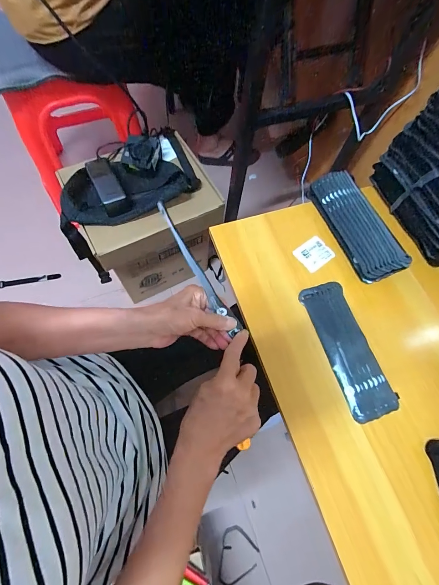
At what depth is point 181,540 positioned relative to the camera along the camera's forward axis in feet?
0.877

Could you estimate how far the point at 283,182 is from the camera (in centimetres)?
122.2

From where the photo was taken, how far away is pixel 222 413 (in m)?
0.296

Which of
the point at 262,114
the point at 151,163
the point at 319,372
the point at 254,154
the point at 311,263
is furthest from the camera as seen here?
the point at 254,154

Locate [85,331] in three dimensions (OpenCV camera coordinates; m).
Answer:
(-0.150, 0.044, 0.319)

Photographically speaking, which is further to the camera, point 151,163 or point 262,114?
point 262,114

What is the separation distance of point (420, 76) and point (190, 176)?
1.891 feet

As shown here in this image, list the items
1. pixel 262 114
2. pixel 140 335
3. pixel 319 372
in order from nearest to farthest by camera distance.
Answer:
pixel 140 335 → pixel 319 372 → pixel 262 114

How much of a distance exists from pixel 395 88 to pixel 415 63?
5.5cm

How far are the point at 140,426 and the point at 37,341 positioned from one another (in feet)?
0.555

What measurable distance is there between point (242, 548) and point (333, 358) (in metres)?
0.637

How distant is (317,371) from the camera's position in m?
0.396

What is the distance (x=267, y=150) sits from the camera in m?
1.116

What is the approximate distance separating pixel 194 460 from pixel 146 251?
51.6 centimetres

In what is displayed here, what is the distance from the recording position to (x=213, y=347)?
0.369 metres

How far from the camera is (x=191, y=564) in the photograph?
0.561m

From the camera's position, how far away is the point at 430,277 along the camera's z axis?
2.047ft

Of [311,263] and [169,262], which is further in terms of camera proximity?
[169,262]

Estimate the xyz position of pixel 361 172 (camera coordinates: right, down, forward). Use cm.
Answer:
(45.2, -38.2, 90.1)

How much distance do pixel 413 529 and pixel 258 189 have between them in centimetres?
119.7

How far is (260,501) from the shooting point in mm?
751

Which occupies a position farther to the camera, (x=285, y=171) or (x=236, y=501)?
(x=285, y=171)

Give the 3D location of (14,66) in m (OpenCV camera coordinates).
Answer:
(-0.518, -0.573, 0.718)
